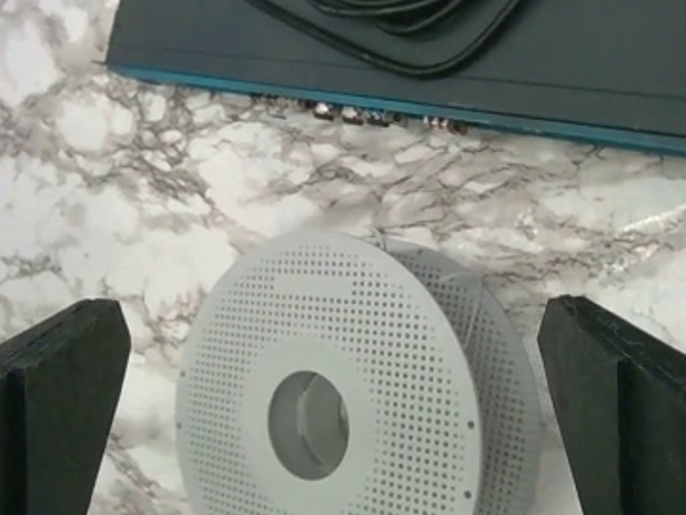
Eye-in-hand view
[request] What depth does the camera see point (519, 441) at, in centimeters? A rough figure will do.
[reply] Roughly 37 centimeters.
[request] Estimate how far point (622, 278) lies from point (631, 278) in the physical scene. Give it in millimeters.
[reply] I get 4 millimeters.
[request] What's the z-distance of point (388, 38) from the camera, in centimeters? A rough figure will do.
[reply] That's 39 centimeters.
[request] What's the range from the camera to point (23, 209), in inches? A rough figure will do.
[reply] It's about 27 inches away.
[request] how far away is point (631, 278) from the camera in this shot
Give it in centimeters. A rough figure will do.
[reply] 35 centimeters from the camera.
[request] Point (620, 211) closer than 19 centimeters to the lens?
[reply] nope
